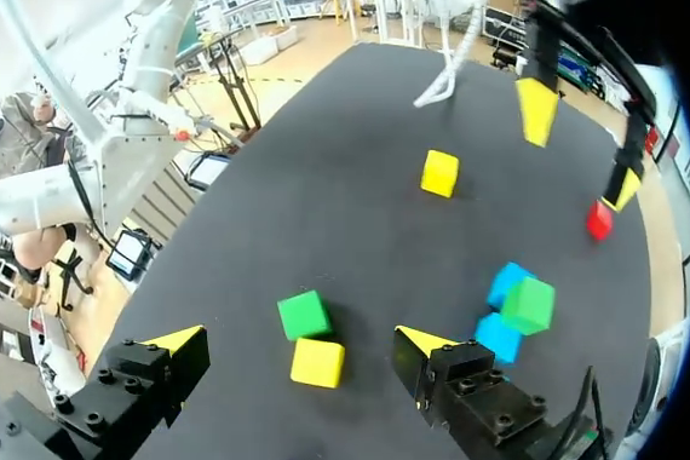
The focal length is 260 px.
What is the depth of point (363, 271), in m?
0.214
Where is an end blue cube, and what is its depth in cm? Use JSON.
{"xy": [501, 339], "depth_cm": 13.4}
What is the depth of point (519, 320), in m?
0.117
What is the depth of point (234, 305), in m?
0.224
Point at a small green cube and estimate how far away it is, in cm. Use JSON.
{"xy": [303, 312], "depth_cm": 17.7}
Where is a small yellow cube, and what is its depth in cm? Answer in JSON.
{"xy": [440, 171], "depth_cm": 21.2}
